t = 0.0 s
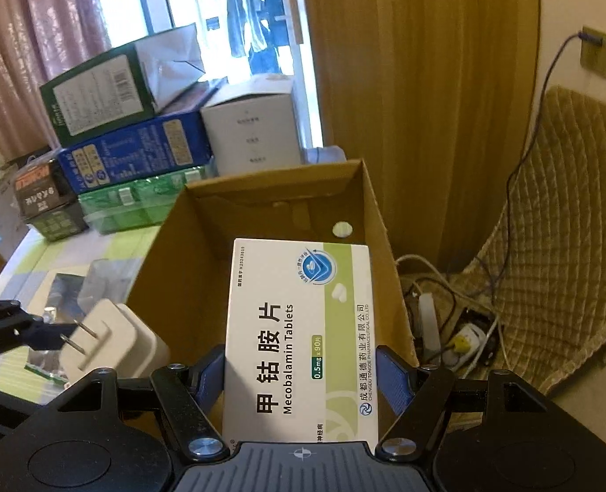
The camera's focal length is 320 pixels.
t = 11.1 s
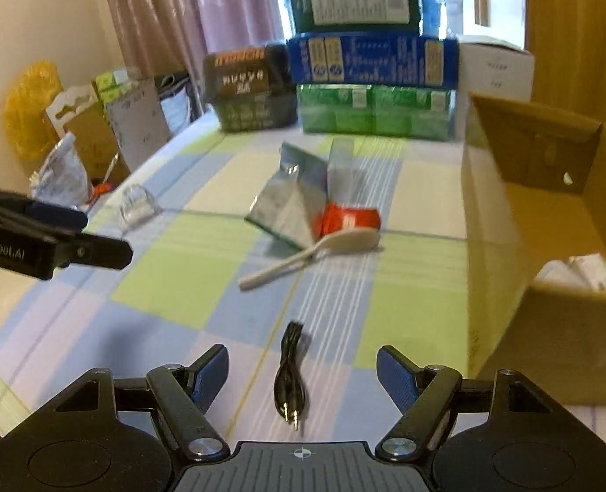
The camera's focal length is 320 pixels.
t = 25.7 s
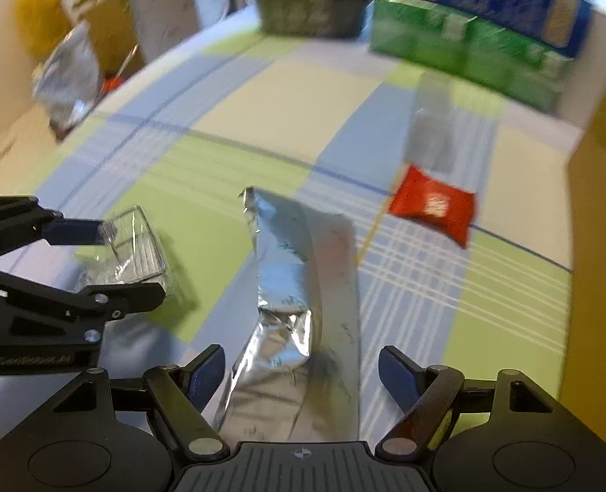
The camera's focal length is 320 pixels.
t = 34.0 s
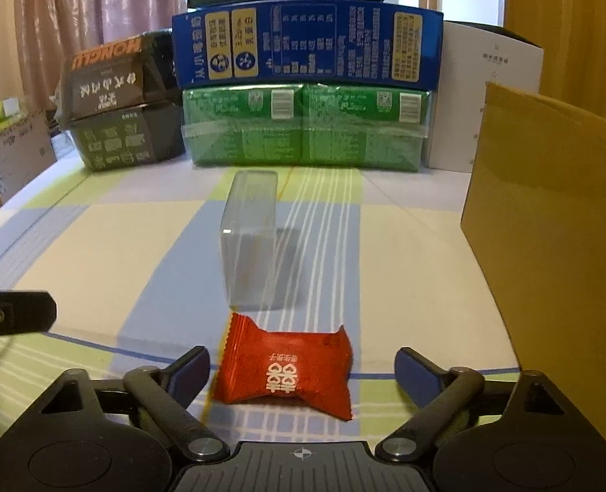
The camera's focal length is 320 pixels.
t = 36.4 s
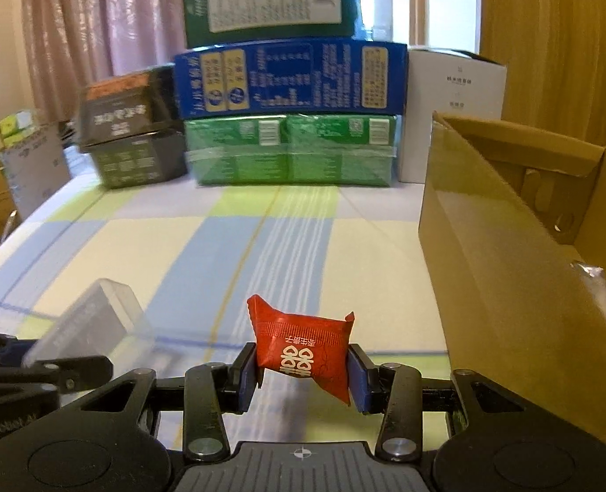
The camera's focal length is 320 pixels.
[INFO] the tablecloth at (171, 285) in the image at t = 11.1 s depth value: 34.0 cm
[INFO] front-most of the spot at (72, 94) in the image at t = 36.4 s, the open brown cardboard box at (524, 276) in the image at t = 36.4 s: the open brown cardboard box at (524, 276) in the image at t = 36.4 s
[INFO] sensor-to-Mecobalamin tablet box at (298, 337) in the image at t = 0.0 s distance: 12.9 cm
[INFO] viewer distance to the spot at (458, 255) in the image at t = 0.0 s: 87.0 cm
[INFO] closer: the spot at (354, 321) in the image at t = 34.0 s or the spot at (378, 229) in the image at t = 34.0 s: the spot at (354, 321) in the image at t = 34.0 s
